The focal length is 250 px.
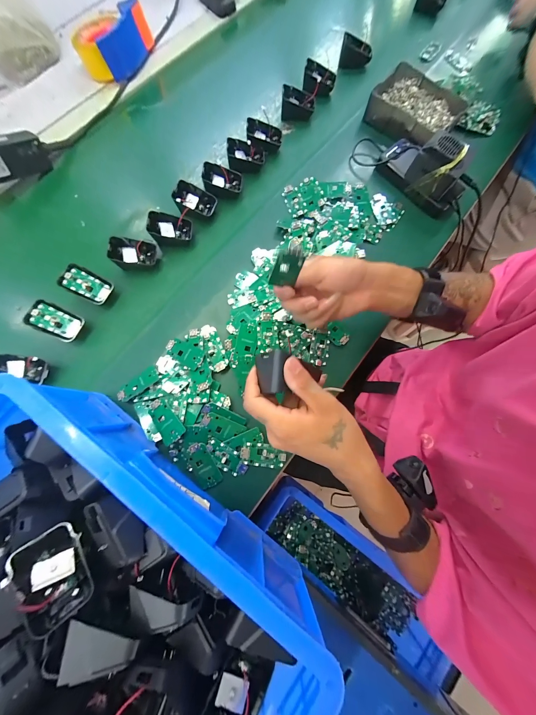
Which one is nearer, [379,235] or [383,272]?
[383,272]

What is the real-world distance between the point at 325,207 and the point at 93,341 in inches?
17.75

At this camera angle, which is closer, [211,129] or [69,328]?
[69,328]

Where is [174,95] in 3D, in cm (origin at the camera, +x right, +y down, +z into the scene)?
(-23.2, -65.0, 61.1)

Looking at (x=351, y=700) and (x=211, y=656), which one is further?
(x=351, y=700)

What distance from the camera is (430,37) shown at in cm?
64.2

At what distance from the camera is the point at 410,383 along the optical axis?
42.9 cm

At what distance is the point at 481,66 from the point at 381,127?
13.24 inches

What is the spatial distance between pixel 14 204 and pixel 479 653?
94.1 cm

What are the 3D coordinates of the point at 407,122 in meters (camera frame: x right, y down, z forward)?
(0.260, -0.438, 0.459)

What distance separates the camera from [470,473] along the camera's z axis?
0.908ft

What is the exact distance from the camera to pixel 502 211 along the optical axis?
0.633 m

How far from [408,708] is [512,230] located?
3.357 feet

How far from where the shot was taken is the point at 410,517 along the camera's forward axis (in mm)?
265

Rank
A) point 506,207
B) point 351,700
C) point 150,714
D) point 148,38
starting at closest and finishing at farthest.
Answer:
point 150,714
point 351,700
point 148,38
point 506,207

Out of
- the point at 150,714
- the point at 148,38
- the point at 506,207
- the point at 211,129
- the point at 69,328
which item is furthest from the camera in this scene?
the point at 211,129

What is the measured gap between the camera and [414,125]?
0.456m

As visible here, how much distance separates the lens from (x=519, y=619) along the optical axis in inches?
6.98

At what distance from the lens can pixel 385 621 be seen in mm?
513

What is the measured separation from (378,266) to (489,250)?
2.146ft

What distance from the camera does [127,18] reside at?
1.559ft

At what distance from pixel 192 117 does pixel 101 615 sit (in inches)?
40.32

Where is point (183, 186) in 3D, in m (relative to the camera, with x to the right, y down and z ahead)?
(-0.145, -0.294, 0.424)
